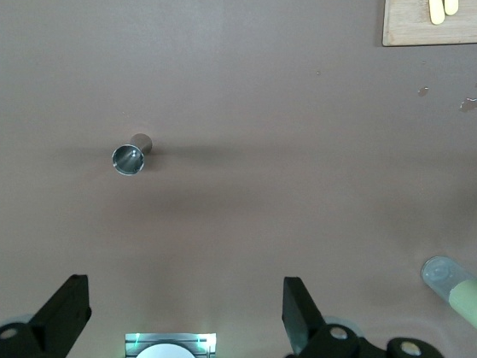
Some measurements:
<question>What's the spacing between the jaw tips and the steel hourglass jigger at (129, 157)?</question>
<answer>about 36.7cm</answer>
